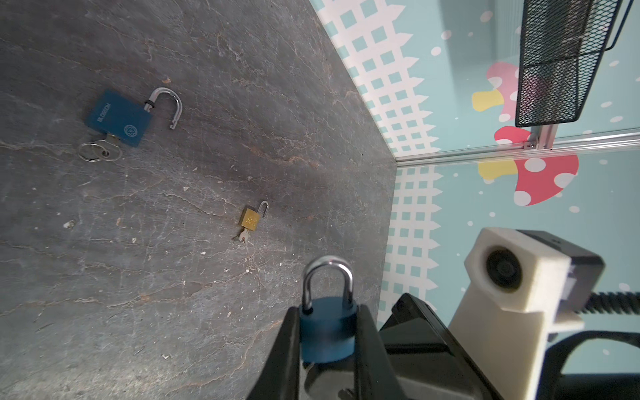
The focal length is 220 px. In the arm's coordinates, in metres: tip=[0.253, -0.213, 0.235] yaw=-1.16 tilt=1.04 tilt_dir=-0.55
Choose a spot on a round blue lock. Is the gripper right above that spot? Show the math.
Round blue lock: pixel (327, 334)
Where the gripper would land: (136, 255)
Gap right in the image ≈ -0.008 m (measured in the arm's xy plane; from this camera angle, the point appears right of the landing spot)
Gap up in the image ≈ 0.001 m
Image right, in the arm's axes = (cos(yaw), sin(yaw)) = (cos(-1.16), sin(-1.16)) = (0.399, -0.917)
Image up, in the arm's axes = (-sin(yaw), cos(yaw)) = (0.917, 0.399)
Move = gap right · image right + gap up · image up = -0.008 · (0.399, -0.917) + 0.001 · (0.917, 0.399) = (-0.002, 0.008) m
Target = tip + move = (0.253, -0.213) + (-0.002, 0.008) = (0.251, -0.205) m
Length of the move = √((-0.002)² + 0.008²) = 0.008 m
Lined up (within 0.02 m)? 0.008 < 0.02, so yes
